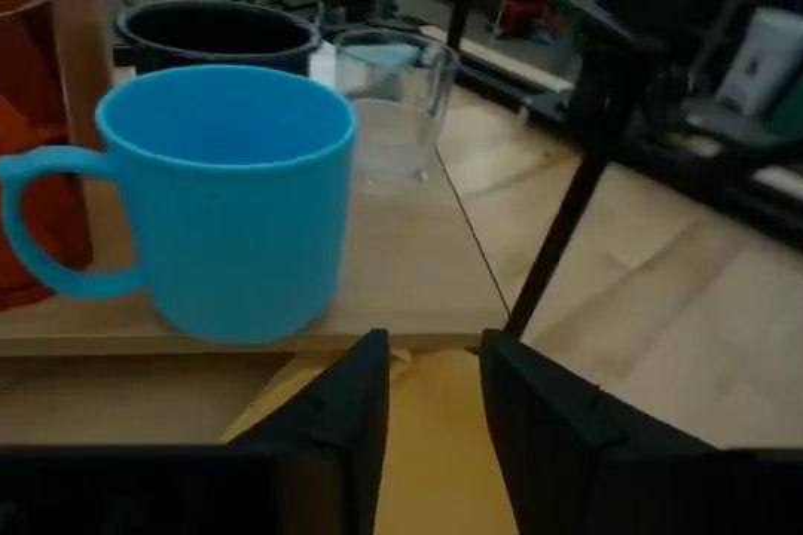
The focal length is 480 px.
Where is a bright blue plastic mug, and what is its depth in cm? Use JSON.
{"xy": [226, 193], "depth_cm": 15.0}
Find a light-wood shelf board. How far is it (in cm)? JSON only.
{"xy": [406, 260], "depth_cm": 26.8}
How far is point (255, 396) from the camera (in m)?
0.238
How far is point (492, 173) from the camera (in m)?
0.460
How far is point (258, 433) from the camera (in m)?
0.062
